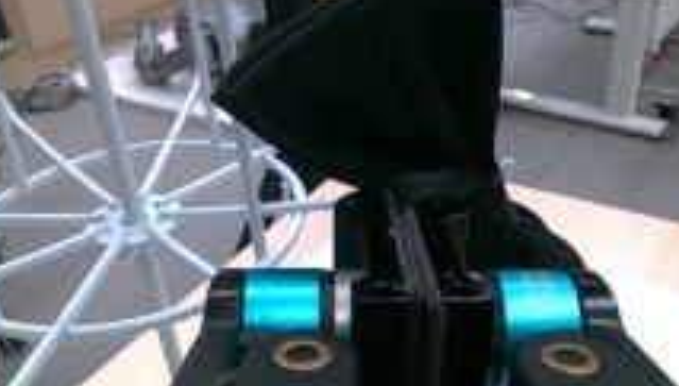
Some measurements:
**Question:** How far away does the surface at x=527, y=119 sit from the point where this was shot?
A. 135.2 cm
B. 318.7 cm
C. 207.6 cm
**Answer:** C

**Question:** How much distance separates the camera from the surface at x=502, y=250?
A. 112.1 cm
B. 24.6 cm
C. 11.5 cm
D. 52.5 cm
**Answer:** C

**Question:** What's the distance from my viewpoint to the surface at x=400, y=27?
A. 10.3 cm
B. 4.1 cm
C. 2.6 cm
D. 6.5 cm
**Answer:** A

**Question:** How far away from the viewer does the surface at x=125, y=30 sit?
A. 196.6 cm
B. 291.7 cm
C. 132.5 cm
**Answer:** B

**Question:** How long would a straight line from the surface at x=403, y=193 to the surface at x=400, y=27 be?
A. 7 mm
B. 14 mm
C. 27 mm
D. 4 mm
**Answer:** C

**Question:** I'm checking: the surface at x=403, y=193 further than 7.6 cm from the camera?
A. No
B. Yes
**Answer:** B

